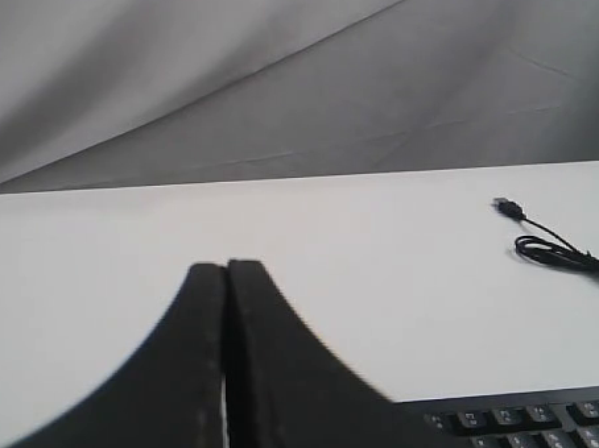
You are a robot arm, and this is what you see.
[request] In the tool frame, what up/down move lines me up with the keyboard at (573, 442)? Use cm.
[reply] You'd move 10.3 centimeters down.
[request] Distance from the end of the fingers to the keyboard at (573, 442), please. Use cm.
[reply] Around 18.1 centimeters, I'd say.
